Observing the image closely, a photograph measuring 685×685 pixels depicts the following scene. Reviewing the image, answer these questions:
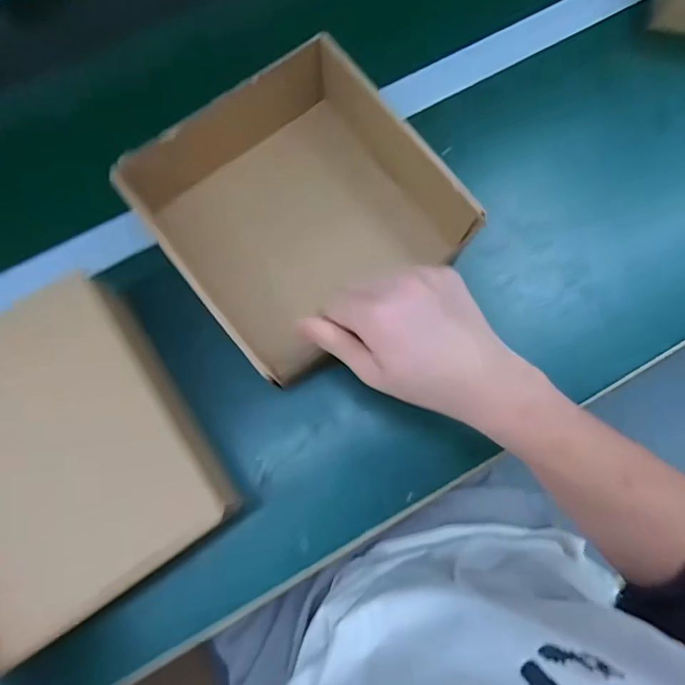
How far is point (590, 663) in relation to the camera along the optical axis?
23.4 cm

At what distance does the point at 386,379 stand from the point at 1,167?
1.999 ft

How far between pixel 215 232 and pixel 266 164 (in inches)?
2.92

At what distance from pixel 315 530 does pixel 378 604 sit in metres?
0.084

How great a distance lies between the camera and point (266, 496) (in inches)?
14.87

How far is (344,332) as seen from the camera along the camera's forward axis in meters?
0.314

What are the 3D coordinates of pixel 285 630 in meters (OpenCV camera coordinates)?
(-0.058, 0.293, 0.492)

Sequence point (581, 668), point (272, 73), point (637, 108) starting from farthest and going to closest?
point (637, 108)
point (272, 73)
point (581, 668)

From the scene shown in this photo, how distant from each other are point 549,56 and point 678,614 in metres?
0.475

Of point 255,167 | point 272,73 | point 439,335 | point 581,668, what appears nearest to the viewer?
point 581,668

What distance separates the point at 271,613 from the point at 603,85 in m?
0.632

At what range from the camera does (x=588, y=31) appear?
472 mm

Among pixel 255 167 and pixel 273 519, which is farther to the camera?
pixel 255 167

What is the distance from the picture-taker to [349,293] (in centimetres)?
31.0

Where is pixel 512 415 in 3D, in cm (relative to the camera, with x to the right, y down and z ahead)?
(10.6, 4.6, 30.1)

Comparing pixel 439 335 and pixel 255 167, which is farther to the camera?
pixel 255 167

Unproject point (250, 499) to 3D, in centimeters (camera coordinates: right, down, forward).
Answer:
(-7.1, 12.2, 37.4)

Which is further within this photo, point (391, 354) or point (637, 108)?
point (637, 108)

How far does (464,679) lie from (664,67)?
56.0 centimetres

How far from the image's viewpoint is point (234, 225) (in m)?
0.419

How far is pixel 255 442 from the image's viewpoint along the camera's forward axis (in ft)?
1.262

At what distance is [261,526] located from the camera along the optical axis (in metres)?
0.376

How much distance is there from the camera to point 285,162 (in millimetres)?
423
